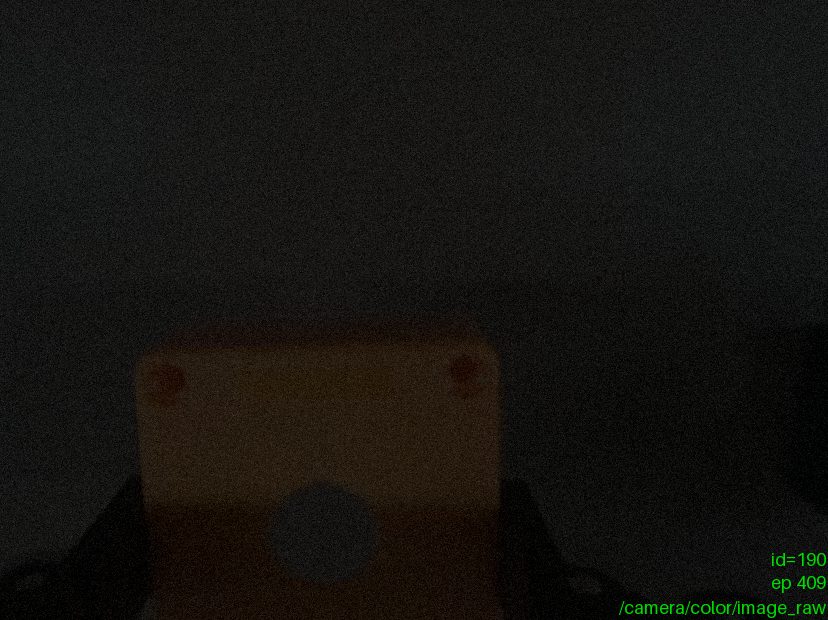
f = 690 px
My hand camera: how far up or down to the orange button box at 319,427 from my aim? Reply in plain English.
In the gripper's frame, the orange button box at 319,427 sits relative to its pointing line, up or down, at 25 mm up.

